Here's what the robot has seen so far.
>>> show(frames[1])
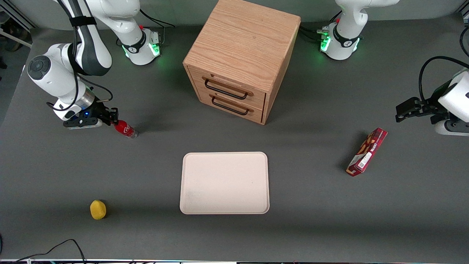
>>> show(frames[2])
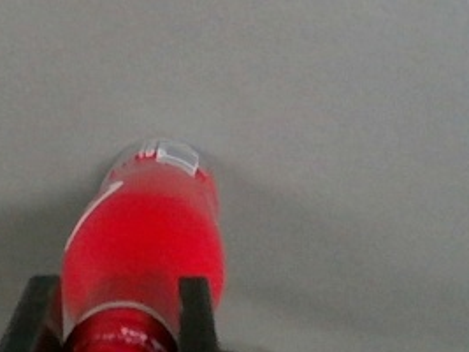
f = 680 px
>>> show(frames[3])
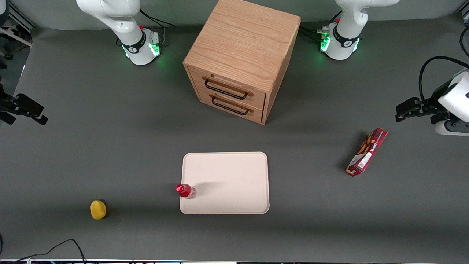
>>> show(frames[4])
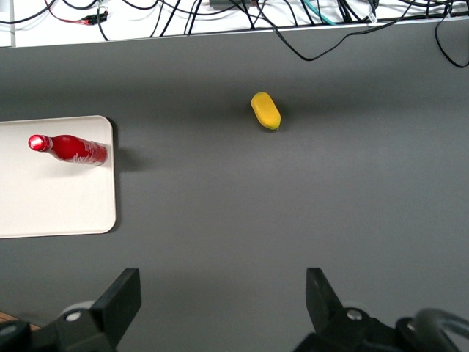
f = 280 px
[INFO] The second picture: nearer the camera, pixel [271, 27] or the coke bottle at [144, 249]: the coke bottle at [144, 249]
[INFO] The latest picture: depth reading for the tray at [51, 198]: 64.2 cm
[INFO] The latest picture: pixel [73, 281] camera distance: 63.4 cm
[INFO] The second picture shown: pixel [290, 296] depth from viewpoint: 33.8 cm
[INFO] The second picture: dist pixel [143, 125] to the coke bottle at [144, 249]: 13.4 cm
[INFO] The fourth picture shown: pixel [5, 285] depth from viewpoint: 63.8 cm
